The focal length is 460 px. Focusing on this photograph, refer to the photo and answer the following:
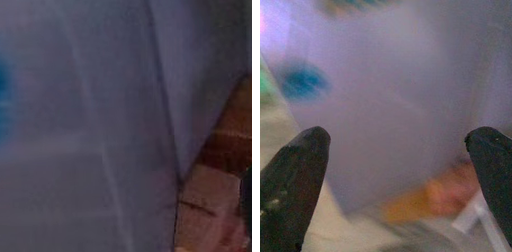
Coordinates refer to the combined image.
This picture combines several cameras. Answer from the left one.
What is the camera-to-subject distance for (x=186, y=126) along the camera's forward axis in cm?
83.9

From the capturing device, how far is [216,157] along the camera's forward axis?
0.989 m

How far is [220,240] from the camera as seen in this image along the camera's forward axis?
843 millimetres

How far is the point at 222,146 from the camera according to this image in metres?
0.974

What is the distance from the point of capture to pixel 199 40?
83.1 centimetres

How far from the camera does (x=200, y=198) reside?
0.849 meters

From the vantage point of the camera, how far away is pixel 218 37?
35.37 inches

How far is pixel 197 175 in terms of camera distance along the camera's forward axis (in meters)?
0.889

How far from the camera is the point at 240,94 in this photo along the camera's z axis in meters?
1.044
